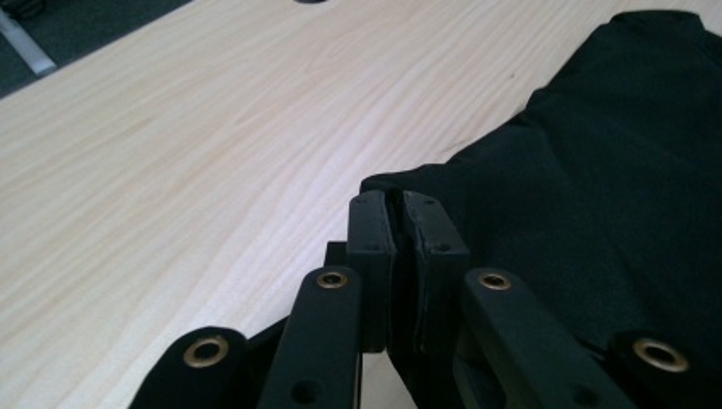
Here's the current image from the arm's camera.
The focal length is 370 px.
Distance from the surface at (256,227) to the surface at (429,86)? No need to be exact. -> about 0.17 m
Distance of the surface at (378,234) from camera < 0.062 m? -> no
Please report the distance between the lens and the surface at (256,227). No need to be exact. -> about 0.22 m
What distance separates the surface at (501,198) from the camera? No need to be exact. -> about 0.22 m
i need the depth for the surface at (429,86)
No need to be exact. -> about 0.29 m
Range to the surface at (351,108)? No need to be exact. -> about 0.27 m
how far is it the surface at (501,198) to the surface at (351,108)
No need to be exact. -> about 0.13 m
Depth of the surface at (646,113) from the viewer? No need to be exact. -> about 0.25 m
